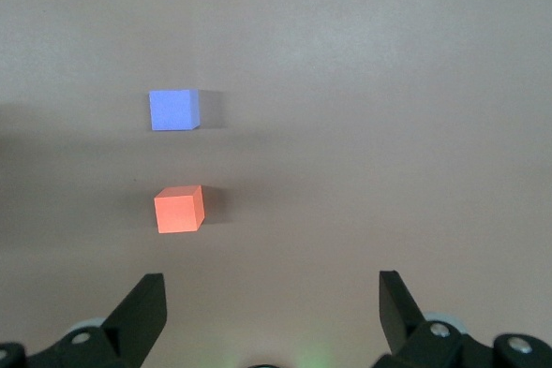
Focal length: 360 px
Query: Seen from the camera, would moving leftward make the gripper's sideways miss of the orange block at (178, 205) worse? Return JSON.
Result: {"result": "no"}
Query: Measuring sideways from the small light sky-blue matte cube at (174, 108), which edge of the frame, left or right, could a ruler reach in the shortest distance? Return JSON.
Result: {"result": "left"}
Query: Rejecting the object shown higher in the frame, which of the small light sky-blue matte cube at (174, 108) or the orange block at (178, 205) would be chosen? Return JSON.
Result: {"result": "the orange block"}
